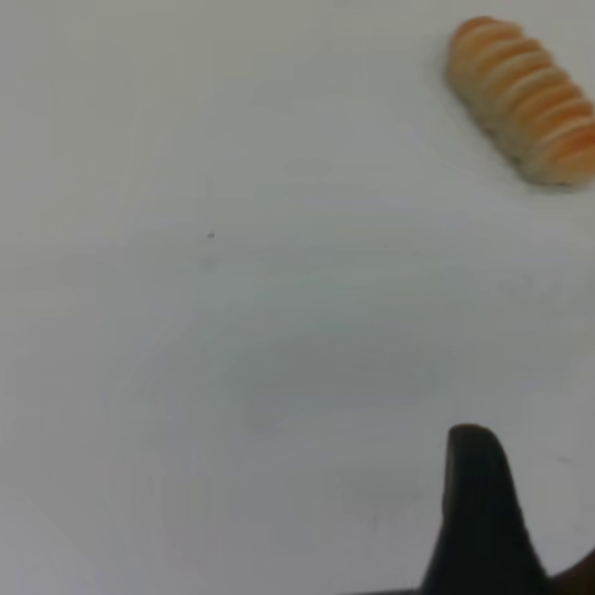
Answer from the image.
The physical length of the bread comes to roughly 144 mm.
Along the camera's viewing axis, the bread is 497 mm out.
